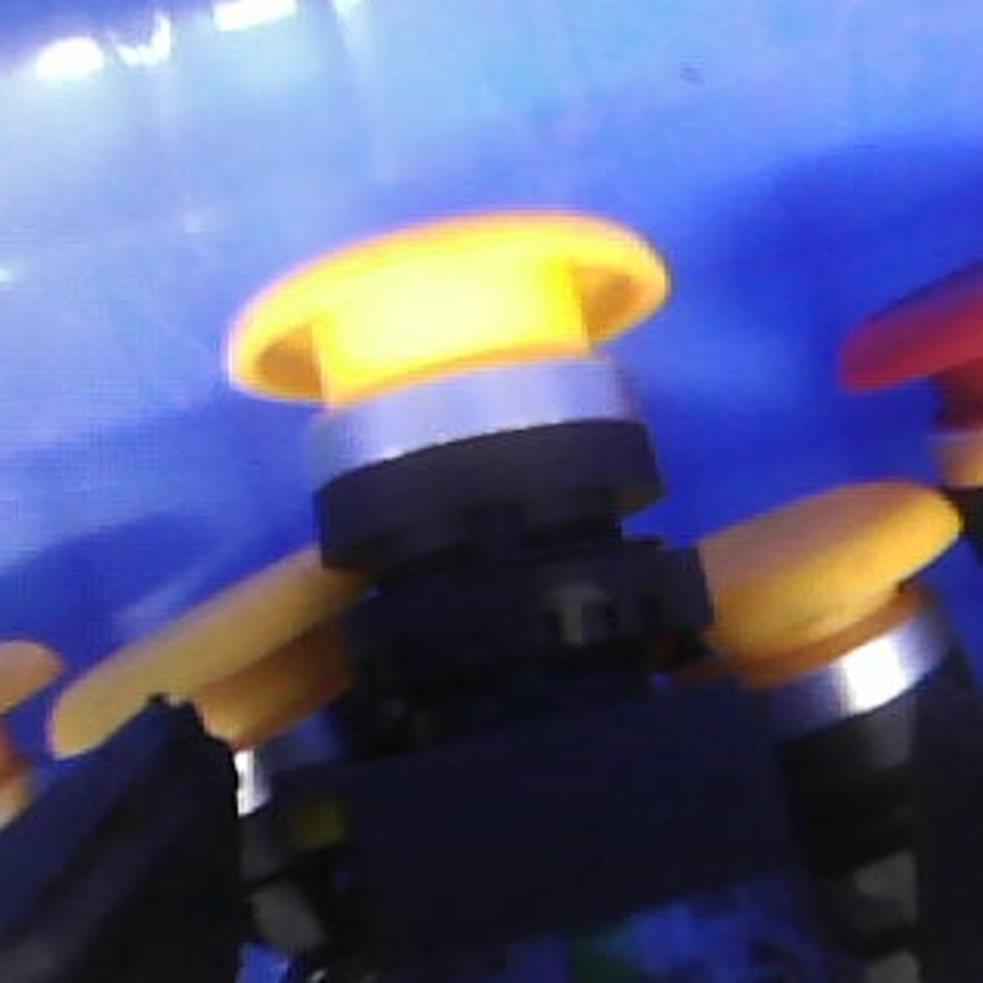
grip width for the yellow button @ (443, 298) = 11 mm
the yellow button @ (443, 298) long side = 37 mm
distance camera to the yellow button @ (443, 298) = 121 mm
